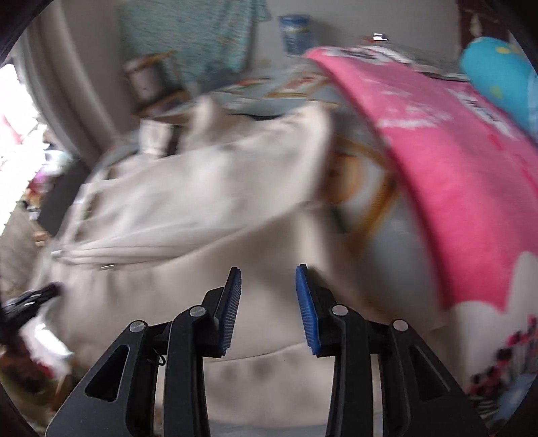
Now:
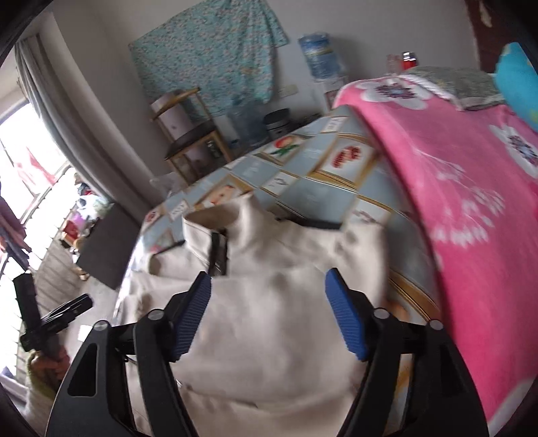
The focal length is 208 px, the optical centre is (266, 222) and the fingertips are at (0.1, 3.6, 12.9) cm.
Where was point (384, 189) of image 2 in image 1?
[333, 96]
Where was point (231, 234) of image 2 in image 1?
[186, 128]
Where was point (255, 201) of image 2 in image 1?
[215, 102]
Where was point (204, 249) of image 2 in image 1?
[158, 142]
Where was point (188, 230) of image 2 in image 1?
[145, 131]
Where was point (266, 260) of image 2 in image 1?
[218, 142]
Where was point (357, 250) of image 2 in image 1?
[304, 120]
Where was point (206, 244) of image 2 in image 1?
[161, 136]
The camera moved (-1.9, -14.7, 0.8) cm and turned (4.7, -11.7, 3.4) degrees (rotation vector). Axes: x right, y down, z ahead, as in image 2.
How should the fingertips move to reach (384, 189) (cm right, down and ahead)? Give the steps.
Same point in image 1: (333, 96)
Lens distortion: too large to triangulate
Depth ≈ 26.8 cm
Right of the camera ≈ 17.4 cm
Down from the camera ≈ -4.8 cm
Offset = (right, down, depth) − fingertips = (17.4, -4.8, 26.8) − (0.1, 3.6, 12.9) = (17.3, -8.4, 13.9) cm
Between the fingers? no
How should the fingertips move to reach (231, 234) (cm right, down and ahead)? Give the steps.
Same point in image 1: (186, 128)
Lens distortion: too large to triangulate
Depth ≈ 33.9 cm
Right of the camera = (x − centre x) × depth / focal length = (231 − 266) × 33.9 / 208 = -5.7 cm
Down from the camera = (y − centre y) × depth / focal length = (234 − 222) × 33.9 / 208 = 2.0 cm
Offset = (right, down, depth) − fingertips = (-5.7, 2.0, 33.9) − (0.1, 3.6, 12.9) = (-5.8, -1.6, 21.0) cm
Between the fingers? no
